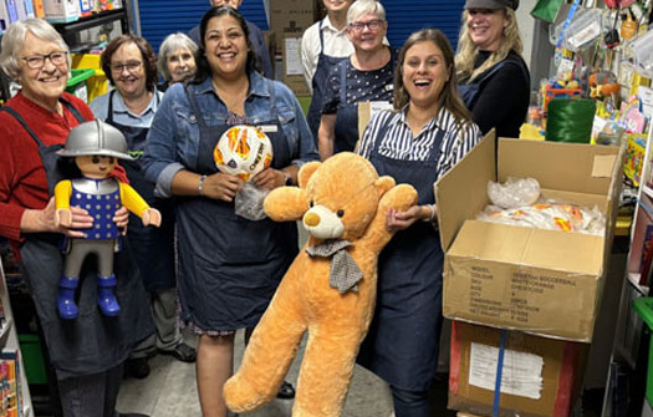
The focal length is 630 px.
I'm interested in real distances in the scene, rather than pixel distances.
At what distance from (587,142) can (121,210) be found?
210cm

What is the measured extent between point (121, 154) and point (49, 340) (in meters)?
0.69

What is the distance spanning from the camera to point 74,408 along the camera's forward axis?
7.23 ft

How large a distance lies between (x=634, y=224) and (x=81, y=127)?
1.94 m

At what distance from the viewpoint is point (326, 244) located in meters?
1.76

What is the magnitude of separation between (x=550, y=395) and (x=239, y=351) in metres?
1.67

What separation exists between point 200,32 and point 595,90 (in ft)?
7.60

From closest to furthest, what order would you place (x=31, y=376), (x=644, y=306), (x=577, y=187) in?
1. (x=644, y=306)
2. (x=577, y=187)
3. (x=31, y=376)

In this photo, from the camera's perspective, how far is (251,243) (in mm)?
2008

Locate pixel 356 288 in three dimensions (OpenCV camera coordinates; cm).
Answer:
(8, 23, 178)

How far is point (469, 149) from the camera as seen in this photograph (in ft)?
6.22

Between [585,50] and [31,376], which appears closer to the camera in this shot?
[31,376]

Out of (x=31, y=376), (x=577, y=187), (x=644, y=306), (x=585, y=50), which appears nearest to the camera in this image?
(x=644, y=306)

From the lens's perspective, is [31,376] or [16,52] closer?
[16,52]

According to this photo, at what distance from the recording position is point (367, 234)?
178 centimetres

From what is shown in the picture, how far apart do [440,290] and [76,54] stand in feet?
8.46

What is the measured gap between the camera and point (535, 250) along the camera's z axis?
160 centimetres

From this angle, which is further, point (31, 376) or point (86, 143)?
point (31, 376)

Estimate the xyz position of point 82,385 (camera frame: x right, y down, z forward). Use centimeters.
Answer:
(-83, 61, 217)

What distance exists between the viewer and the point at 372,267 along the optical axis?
5.93 ft

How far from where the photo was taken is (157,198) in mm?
2575

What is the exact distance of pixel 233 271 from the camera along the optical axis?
2.03 m

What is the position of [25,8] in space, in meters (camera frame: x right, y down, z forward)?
(-1.22, -0.81, 2.59)
